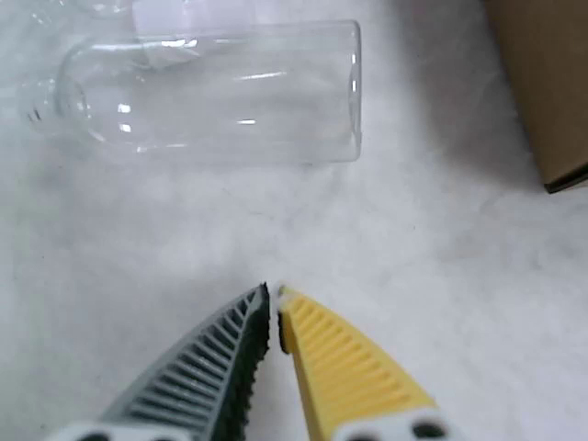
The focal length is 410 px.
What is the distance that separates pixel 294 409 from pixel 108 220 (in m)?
0.11

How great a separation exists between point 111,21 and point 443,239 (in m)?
0.18

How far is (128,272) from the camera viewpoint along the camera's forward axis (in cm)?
18.0

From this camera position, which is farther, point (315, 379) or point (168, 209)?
point (168, 209)

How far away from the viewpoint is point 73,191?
0.19m

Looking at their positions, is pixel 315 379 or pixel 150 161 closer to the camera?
pixel 315 379

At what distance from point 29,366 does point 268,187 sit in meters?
0.13

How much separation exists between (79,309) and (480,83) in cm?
20.0

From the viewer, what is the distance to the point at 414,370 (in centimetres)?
16.5

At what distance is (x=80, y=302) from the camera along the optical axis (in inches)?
7.07

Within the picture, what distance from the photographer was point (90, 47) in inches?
7.61

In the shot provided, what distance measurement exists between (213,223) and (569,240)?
0.15 meters

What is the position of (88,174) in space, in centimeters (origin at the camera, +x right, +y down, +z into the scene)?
(-9.3, -2.1, 18.9)

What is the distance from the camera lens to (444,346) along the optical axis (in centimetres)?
16.5

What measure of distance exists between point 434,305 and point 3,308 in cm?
18.3

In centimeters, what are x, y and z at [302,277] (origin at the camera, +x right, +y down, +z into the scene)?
(0.3, 2.3, 17.4)

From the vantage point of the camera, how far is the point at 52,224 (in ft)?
0.61

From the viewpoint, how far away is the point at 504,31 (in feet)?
0.58

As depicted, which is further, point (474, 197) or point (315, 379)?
point (474, 197)

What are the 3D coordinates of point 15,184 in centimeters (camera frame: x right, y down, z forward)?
(-12.8, -1.7, 19.0)

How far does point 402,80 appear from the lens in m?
0.18
